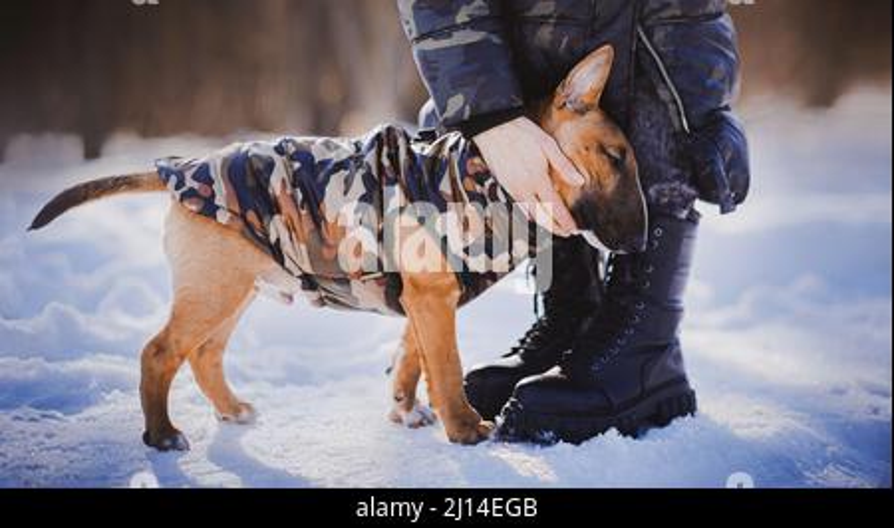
> Could you work out the distance between the black winter boot located at <618, 352> and the camouflage dog coat located at <356, 209>? Give it in m. No need to be exact. Number only.
0.4
> Find the depth of the black winter boot located at <618, 352>. Give it in m. No need to be exact. Number only.
1.9
> Distance to the point at <875, 253> exceeds distance to the camouflage dog coat located at <356, 209> by how much? Give it in m. No need to be exact. Number only.
0.4
> Now find how far the point at <108, 149> is from the point at <408, 193>. Give it in m. No need to be exact. Number only.
0.5
> I need to know if the dog located at <420, 296> is closer than 4 meters to the camera.
Yep.
> Taking 4 meters as the threshold, is the point at <408, 193> beyond it from the camera?
Nope.
> How far away from the viewer does the point at <193, 86> sit? Give it in m. No need to be exact. Number only.
2.0
> Along the viewing direction, how far away is the point at <108, 149>? Give it in m. No need to be exact. Number only.
2.0
